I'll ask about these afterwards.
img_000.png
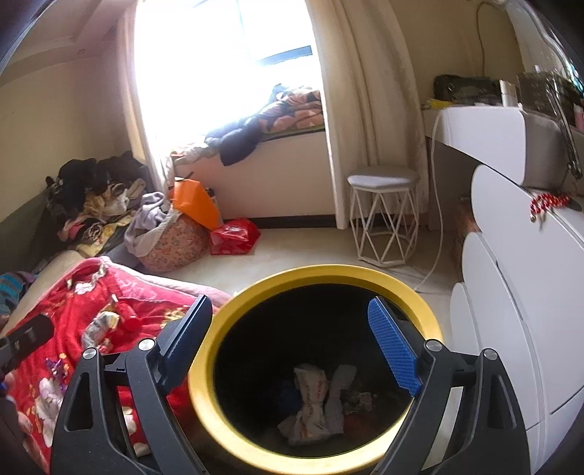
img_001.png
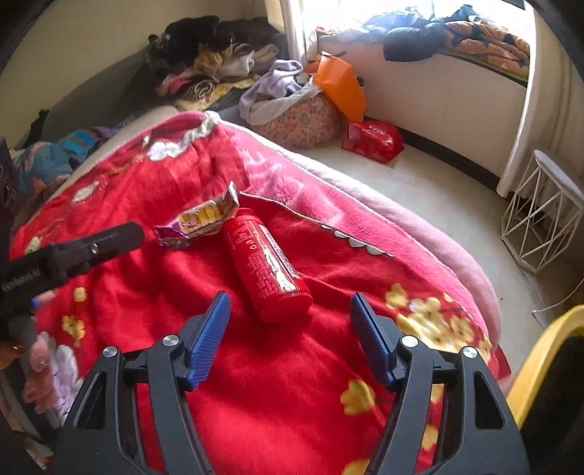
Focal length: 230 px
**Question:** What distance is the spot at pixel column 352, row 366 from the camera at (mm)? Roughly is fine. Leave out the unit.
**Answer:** 103

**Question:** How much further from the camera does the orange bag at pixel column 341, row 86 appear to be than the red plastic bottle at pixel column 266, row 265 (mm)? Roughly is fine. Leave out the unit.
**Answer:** 882

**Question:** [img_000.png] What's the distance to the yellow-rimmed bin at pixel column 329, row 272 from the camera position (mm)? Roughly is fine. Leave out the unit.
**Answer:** 310

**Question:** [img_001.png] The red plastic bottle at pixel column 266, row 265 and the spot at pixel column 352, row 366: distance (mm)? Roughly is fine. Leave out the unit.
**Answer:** 77

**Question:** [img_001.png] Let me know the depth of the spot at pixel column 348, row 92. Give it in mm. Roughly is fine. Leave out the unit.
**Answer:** 1051

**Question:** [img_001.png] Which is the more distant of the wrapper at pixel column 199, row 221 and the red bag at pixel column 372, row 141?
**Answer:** red bag

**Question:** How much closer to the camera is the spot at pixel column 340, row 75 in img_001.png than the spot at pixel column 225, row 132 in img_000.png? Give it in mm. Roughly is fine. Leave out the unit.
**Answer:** 454

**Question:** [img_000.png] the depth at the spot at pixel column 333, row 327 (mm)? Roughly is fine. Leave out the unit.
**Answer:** 336

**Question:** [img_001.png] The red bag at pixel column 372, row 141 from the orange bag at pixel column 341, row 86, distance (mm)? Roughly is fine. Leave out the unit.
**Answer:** 363

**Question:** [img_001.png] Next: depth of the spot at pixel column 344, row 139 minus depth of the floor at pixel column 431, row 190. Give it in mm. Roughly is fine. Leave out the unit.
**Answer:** 353

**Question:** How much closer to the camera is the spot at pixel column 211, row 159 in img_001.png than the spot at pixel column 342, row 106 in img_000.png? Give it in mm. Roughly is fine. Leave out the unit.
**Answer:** 700

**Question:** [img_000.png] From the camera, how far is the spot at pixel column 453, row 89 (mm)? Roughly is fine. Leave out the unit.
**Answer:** 650

